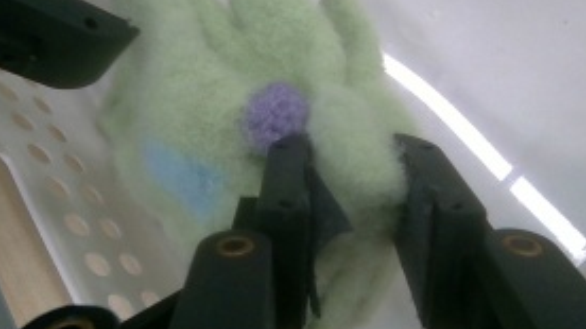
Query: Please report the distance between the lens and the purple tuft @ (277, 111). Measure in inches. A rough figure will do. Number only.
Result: 4
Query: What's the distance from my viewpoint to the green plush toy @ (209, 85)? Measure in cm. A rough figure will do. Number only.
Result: 10
